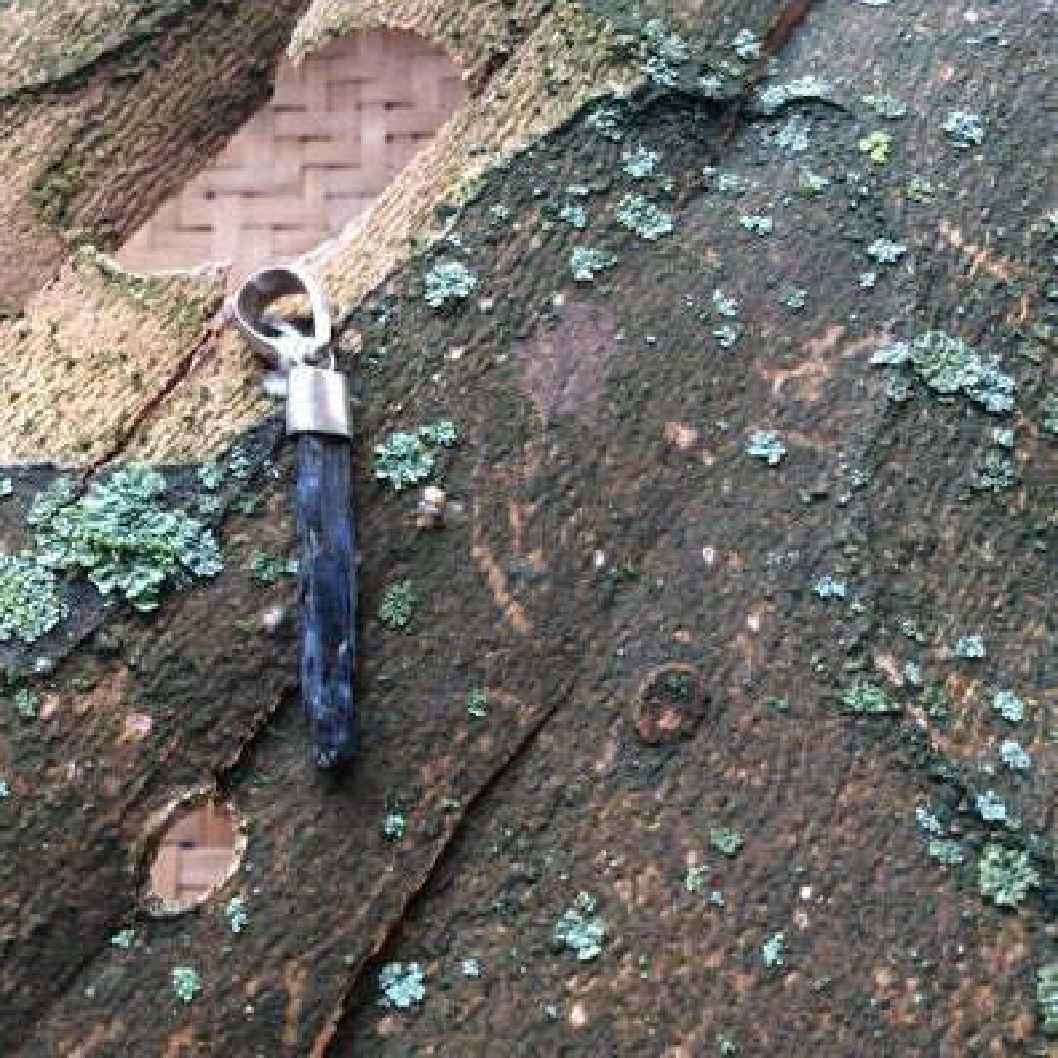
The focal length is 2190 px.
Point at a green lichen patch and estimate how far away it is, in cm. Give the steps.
Location: (124, 538)
Opposite edges: (33, 511), (220, 565)
Size in the image = √((220 - 33)² + (565 - 511)²) = 195 px
Real size ≈ 1.7 cm
Distance = focal length · real size / size in the image = 2190 · 1.7 / 195 = 19.1 cm
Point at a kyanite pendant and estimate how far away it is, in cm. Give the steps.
Location: (313, 503)
Opposite edges: (287, 268), (340, 765)
Size in the image = √((340 - 287)² + (765 - 268)²) = 500 px
Real size ≈ 4.3 cm
Distance = focal length · real size / size in the image = 2190 · 4.3 / 500 = 18.8 cm
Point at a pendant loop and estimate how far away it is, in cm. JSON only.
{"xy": [276, 327], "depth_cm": 19.8}
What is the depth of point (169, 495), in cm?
19.2
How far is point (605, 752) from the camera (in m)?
0.19
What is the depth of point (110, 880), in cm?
18.6
